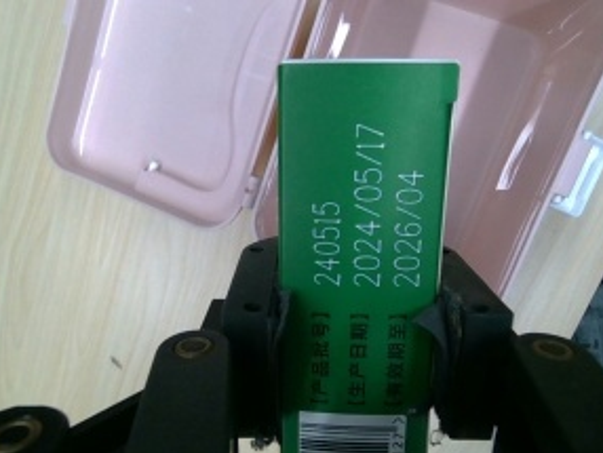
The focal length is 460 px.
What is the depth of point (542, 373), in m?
0.066
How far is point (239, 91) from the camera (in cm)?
29.0
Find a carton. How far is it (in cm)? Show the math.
Location: (365, 243)
Edge pixels: (279, 281), (442, 283)
Size in the image = √((442 - 279)² + (283 - 281)²) = 163 px
True size ≈ 3.0 cm
Distance from the camera = focal length × true size / size in the image = 460 × 3.0 / 163 = 8.5 cm
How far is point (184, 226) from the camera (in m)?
0.420
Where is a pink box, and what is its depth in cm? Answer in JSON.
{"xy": [534, 116], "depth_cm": 36.0}
